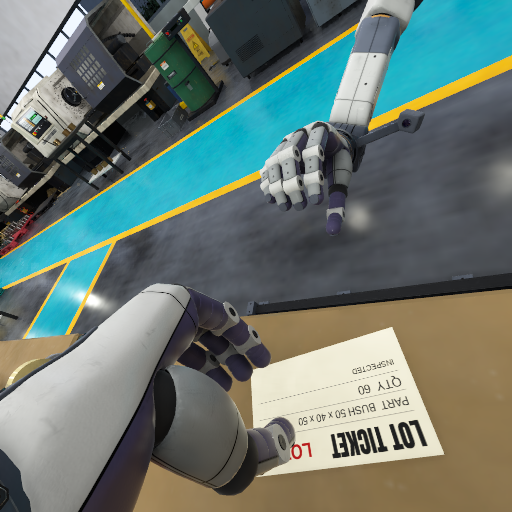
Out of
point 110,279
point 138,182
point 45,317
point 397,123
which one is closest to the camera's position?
point 397,123

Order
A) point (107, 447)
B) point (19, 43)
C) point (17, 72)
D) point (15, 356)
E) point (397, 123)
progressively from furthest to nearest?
point (17, 72), point (19, 43), point (15, 356), point (397, 123), point (107, 447)

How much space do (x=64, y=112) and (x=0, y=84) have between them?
144.94 inches

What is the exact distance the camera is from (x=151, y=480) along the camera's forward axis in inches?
9.99

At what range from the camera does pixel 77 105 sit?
5656 millimetres

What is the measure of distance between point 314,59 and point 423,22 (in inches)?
37.42

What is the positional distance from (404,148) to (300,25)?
7.772 ft

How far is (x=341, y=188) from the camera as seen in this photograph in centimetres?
32.1

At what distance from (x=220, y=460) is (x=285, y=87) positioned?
3058 millimetres

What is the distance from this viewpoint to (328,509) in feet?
0.56

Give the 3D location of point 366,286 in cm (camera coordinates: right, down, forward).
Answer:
(45.5, 12.6, 115.7)

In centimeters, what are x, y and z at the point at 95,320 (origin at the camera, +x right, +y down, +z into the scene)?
(-140.7, 56.5, 246.4)

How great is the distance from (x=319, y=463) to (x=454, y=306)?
136 mm

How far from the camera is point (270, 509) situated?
0.19 m

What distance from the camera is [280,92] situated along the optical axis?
2657mm

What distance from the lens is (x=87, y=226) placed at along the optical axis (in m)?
4.28

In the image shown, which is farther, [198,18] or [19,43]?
[19,43]

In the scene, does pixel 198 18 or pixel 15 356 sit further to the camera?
pixel 198 18

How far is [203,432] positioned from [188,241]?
7.215 feet

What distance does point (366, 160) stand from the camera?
1531mm

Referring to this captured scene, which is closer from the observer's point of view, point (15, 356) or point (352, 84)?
point (352, 84)

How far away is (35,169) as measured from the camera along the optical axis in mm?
7299

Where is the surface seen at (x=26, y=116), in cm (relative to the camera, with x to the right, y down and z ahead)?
(-405.5, -246.5, 496.6)
